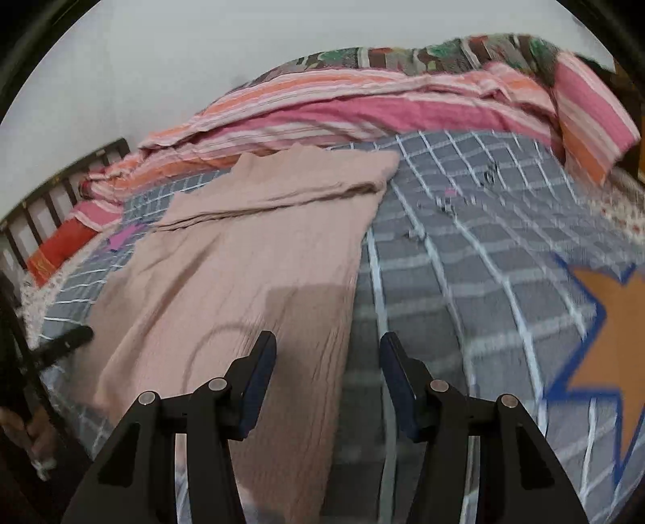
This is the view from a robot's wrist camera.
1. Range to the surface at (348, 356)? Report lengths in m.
0.121 m.
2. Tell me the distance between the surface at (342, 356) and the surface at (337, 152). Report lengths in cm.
37.1 cm.
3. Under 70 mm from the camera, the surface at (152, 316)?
No.
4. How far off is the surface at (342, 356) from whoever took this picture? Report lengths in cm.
12.1 cm.
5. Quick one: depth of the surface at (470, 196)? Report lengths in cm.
24.4 cm.
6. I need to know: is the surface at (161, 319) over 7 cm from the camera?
Yes.
